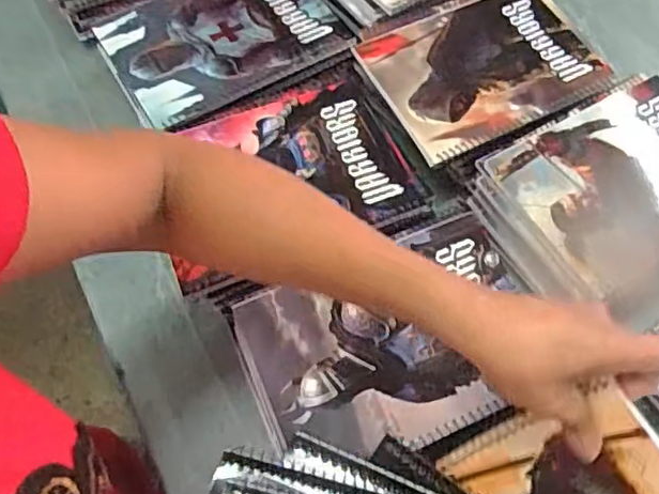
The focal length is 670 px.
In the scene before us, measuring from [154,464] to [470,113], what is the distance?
0.39 metres

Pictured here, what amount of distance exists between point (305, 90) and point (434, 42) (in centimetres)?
13.4

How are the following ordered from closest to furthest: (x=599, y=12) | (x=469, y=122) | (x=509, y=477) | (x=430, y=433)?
1. (x=509, y=477)
2. (x=430, y=433)
3. (x=469, y=122)
4. (x=599, y=12)

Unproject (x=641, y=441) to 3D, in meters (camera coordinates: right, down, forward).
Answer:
(0.173, 0.108, 0.358)

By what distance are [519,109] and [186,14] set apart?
13.15 inches

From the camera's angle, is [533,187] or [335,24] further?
[335,24]

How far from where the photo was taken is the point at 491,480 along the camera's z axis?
403 mm

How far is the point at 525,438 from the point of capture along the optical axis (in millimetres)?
392

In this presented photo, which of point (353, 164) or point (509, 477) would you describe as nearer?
point (509, 477)

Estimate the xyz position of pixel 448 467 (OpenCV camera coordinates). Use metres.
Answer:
(0.074, 0.137, 0.412)

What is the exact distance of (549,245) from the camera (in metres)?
0.51

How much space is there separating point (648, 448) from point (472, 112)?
12.68 inches

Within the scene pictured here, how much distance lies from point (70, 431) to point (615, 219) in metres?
0.42

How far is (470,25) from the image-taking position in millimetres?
633

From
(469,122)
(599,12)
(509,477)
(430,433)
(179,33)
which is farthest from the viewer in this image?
(599,12)

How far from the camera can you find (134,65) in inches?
24.61

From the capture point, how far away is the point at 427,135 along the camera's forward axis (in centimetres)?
56.9

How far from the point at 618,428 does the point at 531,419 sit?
0.166 ft

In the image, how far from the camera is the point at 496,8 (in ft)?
2.11

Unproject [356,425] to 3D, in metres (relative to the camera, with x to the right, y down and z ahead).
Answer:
(0.019, 0.120, 0.456)

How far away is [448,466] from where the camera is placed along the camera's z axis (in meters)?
0.41

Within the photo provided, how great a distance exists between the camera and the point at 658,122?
0.56 m

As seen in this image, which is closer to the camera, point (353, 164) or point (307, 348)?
point (307, 348)
